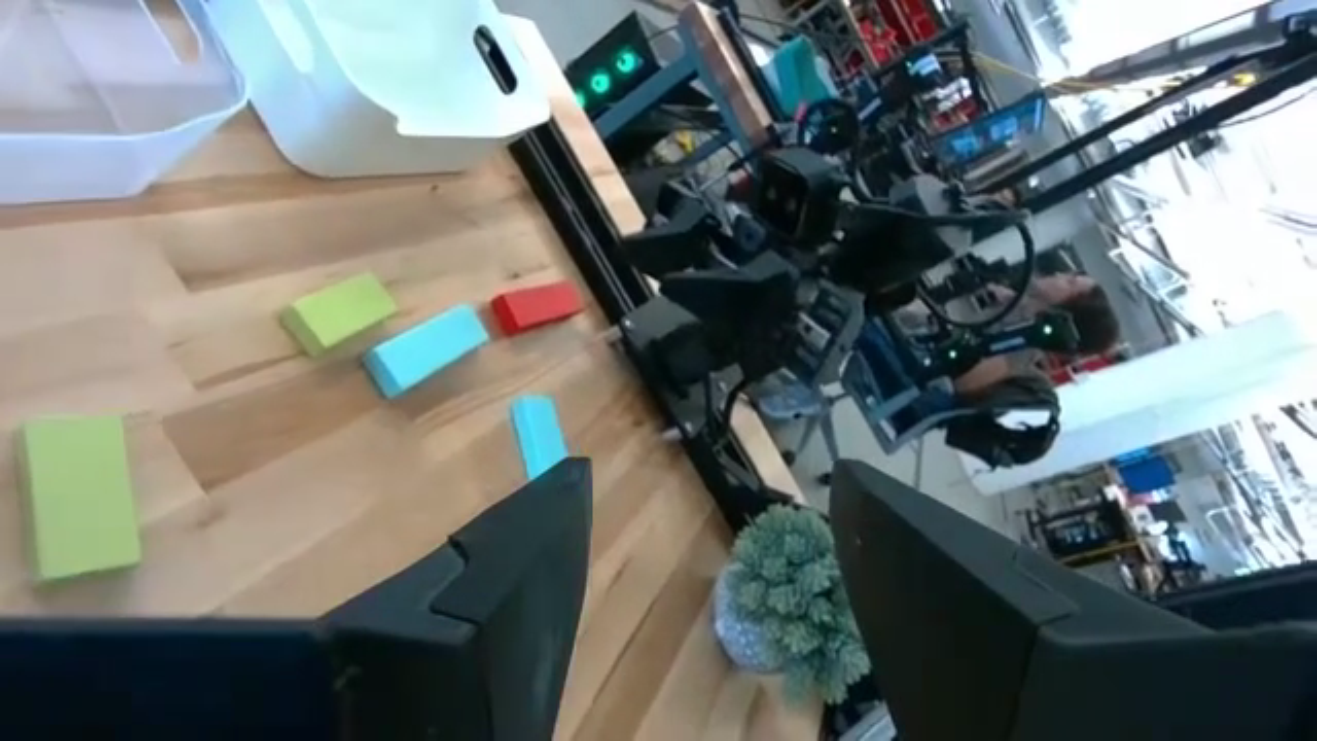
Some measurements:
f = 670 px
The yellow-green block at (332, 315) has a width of 29 mm.
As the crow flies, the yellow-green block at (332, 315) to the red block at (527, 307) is 159 mm.
